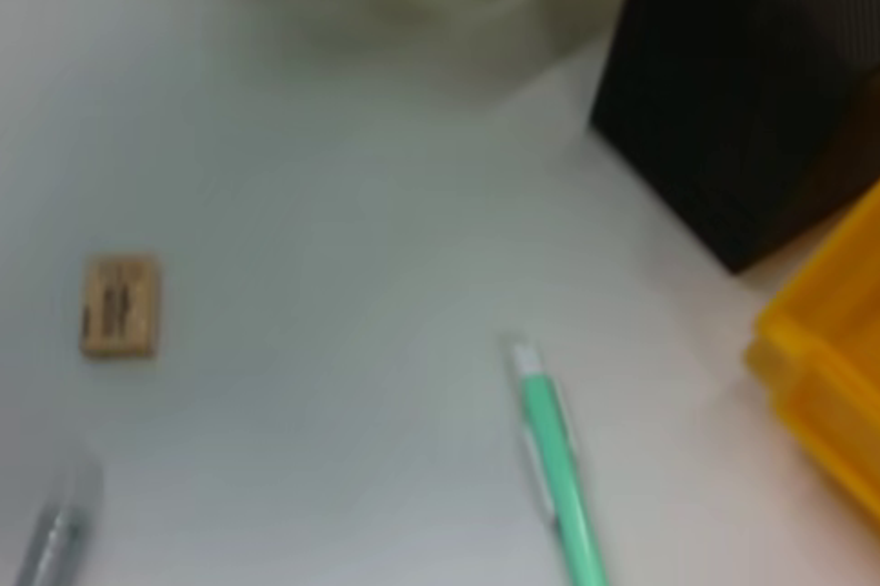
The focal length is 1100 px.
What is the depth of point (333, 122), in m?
0.377
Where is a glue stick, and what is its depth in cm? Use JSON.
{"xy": [37, 579], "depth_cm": 31.4}
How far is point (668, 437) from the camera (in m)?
0.324
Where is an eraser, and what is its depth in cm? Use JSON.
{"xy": [122, 304], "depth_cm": 33.8}
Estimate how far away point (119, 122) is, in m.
0.383
